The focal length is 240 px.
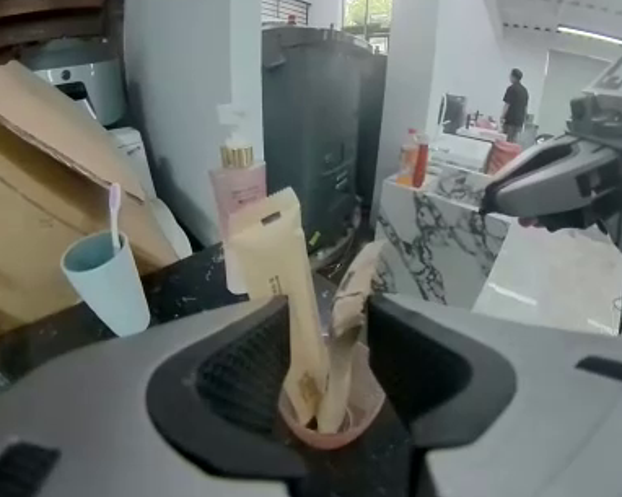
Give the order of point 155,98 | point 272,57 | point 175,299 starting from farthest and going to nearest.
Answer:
point 155,98 > point 272,57 > point 175,299

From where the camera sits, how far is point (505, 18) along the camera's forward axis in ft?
8.71

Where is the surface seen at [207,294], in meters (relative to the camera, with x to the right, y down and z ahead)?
(-0.152, 0.072, 0.365)

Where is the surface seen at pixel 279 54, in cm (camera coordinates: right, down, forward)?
(-11.9, -63.1, 64.4)

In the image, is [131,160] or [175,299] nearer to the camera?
[175,299]

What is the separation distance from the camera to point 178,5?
542mm

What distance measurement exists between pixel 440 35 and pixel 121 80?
1.63 m

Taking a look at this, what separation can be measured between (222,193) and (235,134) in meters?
0.07

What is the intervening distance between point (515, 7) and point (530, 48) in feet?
4.04

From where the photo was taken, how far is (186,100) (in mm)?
733

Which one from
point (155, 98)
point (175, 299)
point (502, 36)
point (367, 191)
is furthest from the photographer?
point (502, 36)

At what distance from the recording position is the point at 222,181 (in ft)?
0.88

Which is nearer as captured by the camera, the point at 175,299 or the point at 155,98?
the point at 175,299

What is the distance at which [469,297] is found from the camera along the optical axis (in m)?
0.85

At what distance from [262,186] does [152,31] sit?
4.216 feet

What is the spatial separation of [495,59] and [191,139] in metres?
6.25

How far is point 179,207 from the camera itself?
132.6cm

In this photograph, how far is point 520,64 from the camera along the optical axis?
3.20m

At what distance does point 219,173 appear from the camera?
10.50 inches

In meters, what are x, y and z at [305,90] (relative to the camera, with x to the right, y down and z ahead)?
(-0.028, -0.556, 0.749)

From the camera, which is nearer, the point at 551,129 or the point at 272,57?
the point at 272,57

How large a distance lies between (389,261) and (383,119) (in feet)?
2.43

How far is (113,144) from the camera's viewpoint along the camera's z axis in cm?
38.3
